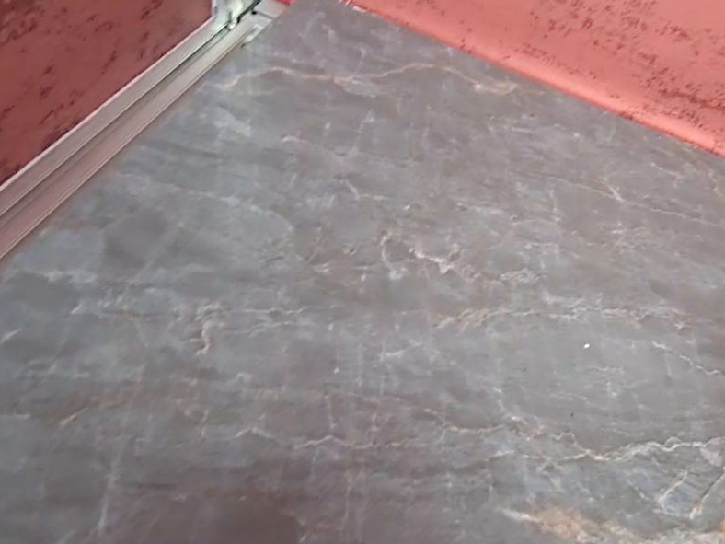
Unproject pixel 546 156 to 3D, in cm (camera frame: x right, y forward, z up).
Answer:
(11.6, 37.4, 6.7)

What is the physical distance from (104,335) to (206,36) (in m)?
0.295

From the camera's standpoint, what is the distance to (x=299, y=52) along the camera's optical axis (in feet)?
1.307

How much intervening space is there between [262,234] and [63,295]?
0.080 meters

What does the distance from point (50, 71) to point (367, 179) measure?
17.6 cm

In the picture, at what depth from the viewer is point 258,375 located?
0.250 m

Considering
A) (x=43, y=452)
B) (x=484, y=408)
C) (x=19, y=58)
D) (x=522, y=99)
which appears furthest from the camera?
(x=522, y=99)

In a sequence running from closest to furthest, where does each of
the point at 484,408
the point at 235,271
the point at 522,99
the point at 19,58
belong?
the point at 484,408 < the point at 235,271 < the point at 19,58 < the point at 522,99

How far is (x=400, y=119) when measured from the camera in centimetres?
37.4

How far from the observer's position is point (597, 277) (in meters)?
0.313

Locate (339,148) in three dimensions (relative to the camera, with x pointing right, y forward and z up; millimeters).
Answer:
(-10, 345, 63)

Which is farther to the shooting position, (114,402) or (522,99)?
(522,99)

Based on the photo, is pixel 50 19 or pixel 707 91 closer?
pixel 50 19

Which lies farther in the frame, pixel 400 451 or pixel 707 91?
pixel 707 91

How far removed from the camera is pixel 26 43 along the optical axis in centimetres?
34.0

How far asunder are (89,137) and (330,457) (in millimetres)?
253

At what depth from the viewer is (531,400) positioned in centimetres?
25.8

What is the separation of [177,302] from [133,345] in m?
0.024

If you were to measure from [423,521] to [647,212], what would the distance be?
0.235 meters

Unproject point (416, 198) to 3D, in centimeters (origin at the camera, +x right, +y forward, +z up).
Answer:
(3.1, 33.0, 3.7)

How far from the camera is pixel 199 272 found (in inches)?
10.94

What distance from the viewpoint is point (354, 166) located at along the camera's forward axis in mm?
338

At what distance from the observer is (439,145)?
363mm
